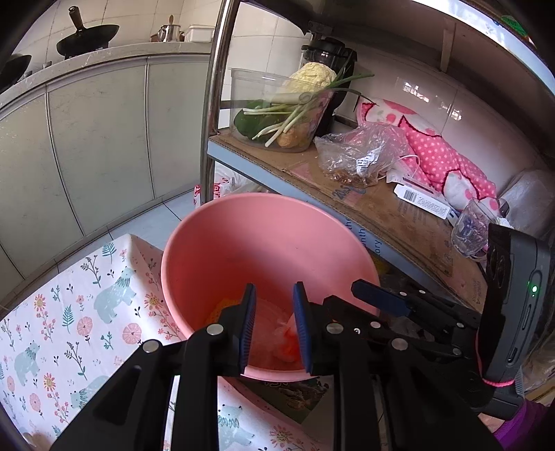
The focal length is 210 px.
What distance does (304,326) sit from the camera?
8.4cm

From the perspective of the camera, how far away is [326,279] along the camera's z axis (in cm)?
30.5

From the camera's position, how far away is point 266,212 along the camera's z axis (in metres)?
0.289

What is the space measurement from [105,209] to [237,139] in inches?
28.22

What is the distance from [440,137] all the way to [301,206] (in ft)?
1.438

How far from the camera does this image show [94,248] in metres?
0.688

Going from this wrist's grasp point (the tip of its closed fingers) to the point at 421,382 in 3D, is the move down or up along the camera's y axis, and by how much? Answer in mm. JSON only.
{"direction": "down", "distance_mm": 17}

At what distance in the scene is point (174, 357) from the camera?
0.224 ft

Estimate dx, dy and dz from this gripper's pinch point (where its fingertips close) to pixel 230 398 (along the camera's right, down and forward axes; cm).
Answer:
(-3.6, 9.5, 0.1)

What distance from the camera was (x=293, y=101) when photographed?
33.1cm

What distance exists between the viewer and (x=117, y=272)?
7.27 inches

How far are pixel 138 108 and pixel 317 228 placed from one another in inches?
31.43

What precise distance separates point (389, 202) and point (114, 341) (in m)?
0.435

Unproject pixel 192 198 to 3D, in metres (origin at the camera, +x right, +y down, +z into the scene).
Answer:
(-0.437, -0.198, 1.044)

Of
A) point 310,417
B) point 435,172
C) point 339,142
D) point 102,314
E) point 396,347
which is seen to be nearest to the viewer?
point 396,347

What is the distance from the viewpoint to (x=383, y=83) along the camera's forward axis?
0.447m

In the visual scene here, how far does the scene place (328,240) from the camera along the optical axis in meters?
0.285

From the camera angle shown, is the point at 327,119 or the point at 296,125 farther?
the point at 327,119

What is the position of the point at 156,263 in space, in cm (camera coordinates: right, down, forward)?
(-15.5, 3.6, 24.3)

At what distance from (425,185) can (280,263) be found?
35.4 cm

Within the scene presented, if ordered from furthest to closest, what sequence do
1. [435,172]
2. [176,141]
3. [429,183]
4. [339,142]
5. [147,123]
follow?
[176,141], [147,123], [429,183], [435,172], [339,142]

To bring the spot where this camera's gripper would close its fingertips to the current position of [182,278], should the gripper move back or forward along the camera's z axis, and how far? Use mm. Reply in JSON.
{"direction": "forward", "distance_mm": 59}

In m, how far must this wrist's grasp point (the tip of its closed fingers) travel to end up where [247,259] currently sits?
0.200

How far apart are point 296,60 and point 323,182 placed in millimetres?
578

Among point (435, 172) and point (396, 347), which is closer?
point (396, 347)

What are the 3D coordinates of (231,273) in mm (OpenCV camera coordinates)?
(-69, 57, 317)

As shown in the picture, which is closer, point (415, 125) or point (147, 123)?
point (415, 125)
